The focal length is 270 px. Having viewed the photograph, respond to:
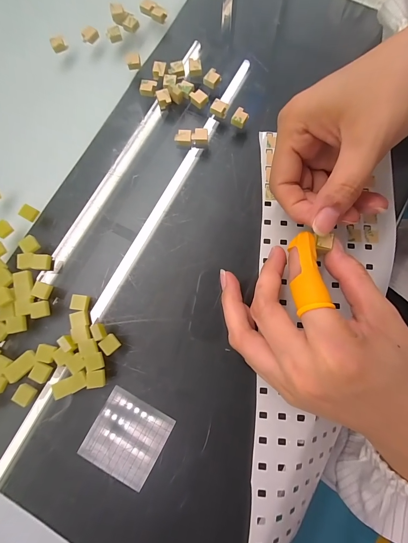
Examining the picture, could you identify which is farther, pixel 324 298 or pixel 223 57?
pixel 223 57

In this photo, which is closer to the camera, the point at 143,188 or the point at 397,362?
the point at 397,362

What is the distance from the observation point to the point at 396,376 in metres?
0.124

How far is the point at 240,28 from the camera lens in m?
0.964

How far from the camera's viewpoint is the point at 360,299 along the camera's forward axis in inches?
5.92

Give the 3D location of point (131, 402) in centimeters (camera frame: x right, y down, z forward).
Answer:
(-60.0, 109.4, 221.7)

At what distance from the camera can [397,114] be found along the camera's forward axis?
5.26 inches

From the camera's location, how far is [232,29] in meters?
0.962

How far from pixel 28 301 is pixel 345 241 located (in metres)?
0.227

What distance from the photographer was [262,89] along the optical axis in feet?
3.455

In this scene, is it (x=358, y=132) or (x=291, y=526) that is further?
(x=291, y=526)

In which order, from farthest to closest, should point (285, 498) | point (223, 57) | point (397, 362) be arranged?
point (223, 57)
point (285, 498)
point (397, 362)

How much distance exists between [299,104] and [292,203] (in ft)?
0.175

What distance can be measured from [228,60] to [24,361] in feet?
4.274

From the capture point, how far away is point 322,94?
14.5 cm

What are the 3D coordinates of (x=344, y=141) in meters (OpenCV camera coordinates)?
(0.075, -0.069, 0.142)

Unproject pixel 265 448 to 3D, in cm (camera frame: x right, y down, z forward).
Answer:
(3.8, 11.0, 16.5)

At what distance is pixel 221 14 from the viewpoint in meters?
0.906

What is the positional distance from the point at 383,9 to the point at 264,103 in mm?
1048

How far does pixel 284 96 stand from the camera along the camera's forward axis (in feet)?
3.558

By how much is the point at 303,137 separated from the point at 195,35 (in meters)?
1.108

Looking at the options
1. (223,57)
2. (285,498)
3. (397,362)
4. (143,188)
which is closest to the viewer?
(397,362)

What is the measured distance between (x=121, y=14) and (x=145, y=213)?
776mm
